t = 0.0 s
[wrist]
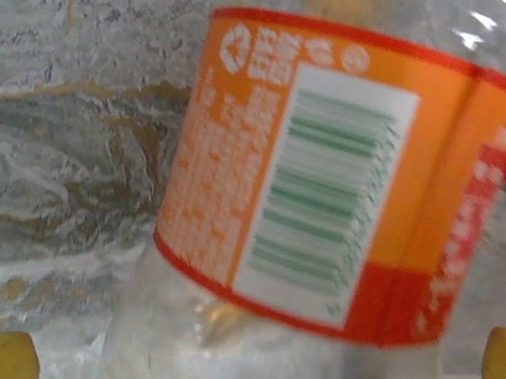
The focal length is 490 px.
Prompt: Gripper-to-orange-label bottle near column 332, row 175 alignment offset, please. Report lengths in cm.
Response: Right 1.0 centimeters; up 4.3 centimeters.

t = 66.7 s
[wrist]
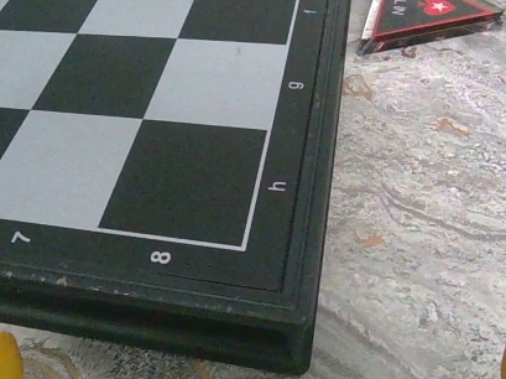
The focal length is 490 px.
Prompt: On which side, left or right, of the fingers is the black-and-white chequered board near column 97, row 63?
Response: Left.

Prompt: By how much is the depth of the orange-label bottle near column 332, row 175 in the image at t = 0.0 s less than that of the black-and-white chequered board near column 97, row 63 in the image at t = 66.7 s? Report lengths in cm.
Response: 10.6 centimeters.

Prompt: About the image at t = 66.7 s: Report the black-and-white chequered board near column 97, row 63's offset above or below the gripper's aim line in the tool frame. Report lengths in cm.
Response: Up 3.3 centimeters.

